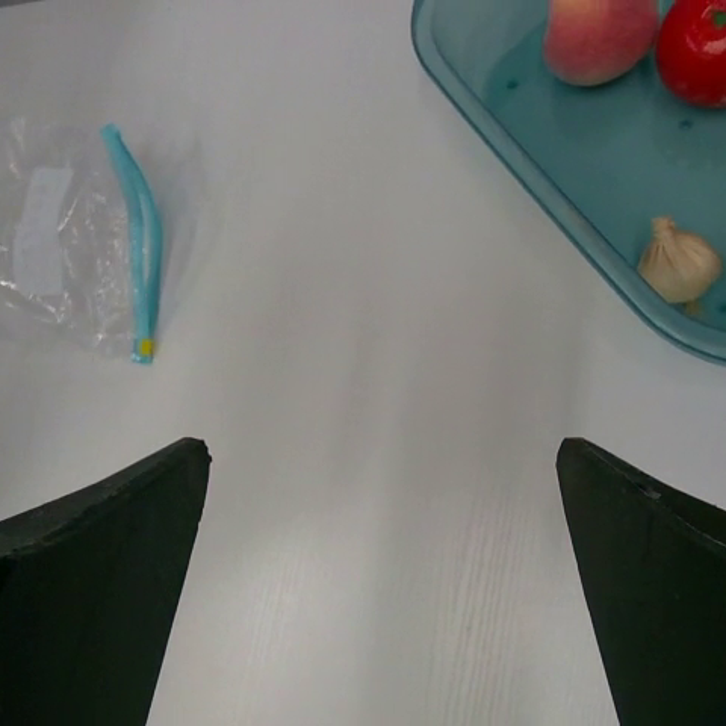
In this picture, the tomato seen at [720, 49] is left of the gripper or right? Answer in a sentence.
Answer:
To line up with the tomato seen at [720, 49], the gripper must shift right.
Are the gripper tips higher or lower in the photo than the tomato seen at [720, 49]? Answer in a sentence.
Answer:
In the photo, the gripper tips appear lower than the tomato seen at [720, 49].
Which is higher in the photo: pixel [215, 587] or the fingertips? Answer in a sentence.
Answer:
In the photo, the fingertips appear higher than pixel [215, 587].
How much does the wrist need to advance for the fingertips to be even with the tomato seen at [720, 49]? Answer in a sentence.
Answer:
Ignoring sideways offset, the tomato seen at [720, 49] is ahead of the fingertips along the gripper's pointing direction by 286 mm.
